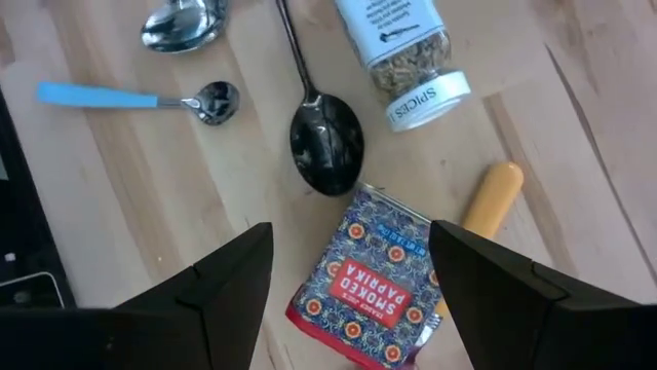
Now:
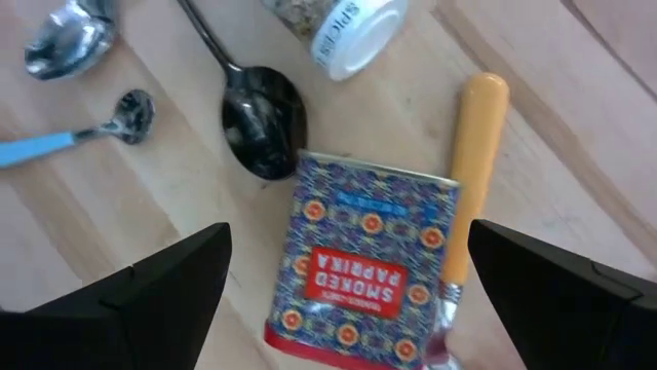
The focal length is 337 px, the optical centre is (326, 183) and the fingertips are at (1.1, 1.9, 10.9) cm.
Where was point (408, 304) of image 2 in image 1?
[404, 320]
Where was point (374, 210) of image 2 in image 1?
[401, 245]
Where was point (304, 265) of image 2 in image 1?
[335, 269]
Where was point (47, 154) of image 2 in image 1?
[130, 109]
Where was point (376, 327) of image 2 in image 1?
[375, 330]
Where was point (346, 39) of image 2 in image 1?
[418, 111]
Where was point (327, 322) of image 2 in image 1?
[340, 316]
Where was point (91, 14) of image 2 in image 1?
[207, 7]
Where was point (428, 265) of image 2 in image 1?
[428, 296]
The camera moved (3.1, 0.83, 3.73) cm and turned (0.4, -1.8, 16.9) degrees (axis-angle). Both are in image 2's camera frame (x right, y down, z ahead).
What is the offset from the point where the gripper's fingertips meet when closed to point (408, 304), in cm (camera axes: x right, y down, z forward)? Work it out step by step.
Same point in image 1: (404, 320)
Lens distortion: small
Without the rotation = (404, 320) rotated by (-0.4, 1.8, -16.9) degrees = (453, 294)
Parallax in x = 453 − 408 = 45 px
Pixels from centre = 453 − 326 = 127 px
Depth = (focal length × move right − pixels from centre × move ahead) / parallax = (337 × 3.1 − 127 × 3.73) / 45 = (1044.7 − 473.71) / 45 = 570.99 / 45 = 12.7 cm
Right of the camera = (x − centre x) × depth / focal length = (408 − 326) × 12.7 / 337 = 3.1 cm
Down from the camera = (y − centre y) × depth / focal length = (304 − 183) × 12.7 / 337 = 4.6 cm
Offset = (right, down, depth) − fingertips = (3.1, 4.6, 12.7) − (1.1, 1.9, 10.9) = (2.0, 2.7, 1.8) cm
Is that point where the fingertips would close? no
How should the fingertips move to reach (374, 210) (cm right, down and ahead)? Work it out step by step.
Same point in image 1: (401, 245)
Lens distortion: small
Without the rotation = (401, 245) rotated by (-0.4, 1.8, -16.9) degrees = (427, 222)
Parallax in x = 427 − 374 = 53 px
Pixels from centre = 427 − 326 = 101 px
Depth = (focal length × move right − pixels from centre × move ahead) / parallax = (337 × 3.1 − 101 × 3.73) / 53 = (1044.7 − 376.73) / 53 = 667.97 / 53 = 12.6 cm
Right of the camera = (x − centre x) × depth / focal length = (374 − 326) × 12.6 / 337 = 1.8 cm
Down from the camera = (y − centre y) × depth / focal length = (210 − 183) × 12.6 / 337 = 1.0 cm
Offset = (right, down, depth) − fingertips = (1.8, 1.0, 12.6) − (1.1, 1.9, 10.9) = (0.7, -0.9, 1.7) cm
Is that point where the fingertips would close? no
